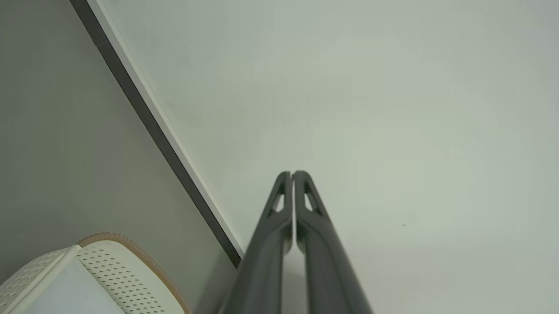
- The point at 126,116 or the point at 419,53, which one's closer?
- The point at 419,53.
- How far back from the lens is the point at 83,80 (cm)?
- 53.4 cm.
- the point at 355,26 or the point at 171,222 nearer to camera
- The point at 355,26.
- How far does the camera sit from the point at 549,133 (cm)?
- 52.7 cm.
